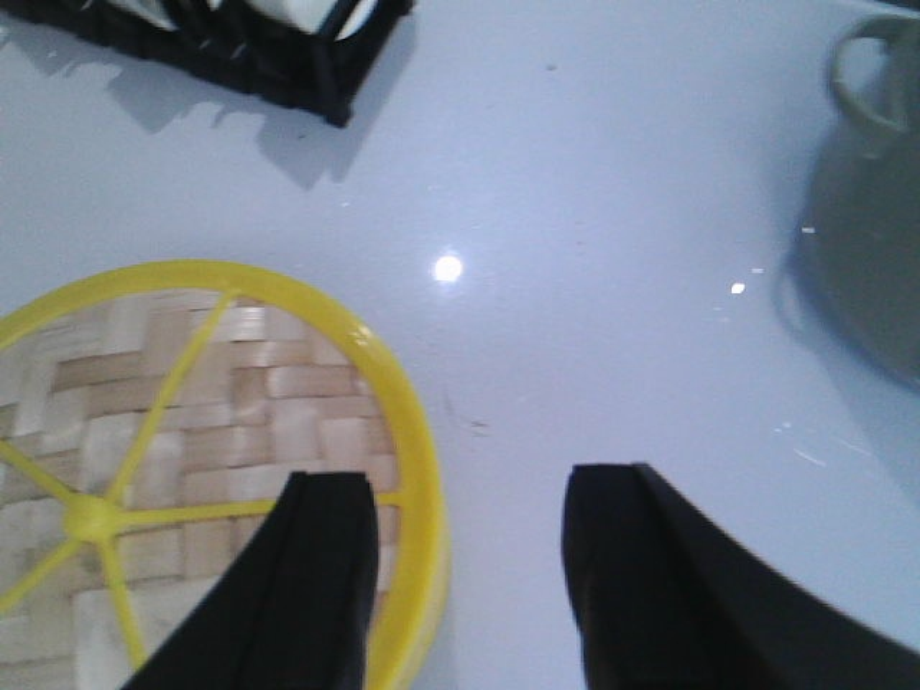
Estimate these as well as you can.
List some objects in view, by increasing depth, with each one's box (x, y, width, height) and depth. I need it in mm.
1. yellow wheel: [0, 260, 448, 430]; 256 mm
2. gray pot: [801, 16, 119, 369]; 364 mm
3. black plastic rack: [0, 0, 413, 126]; 483 mm

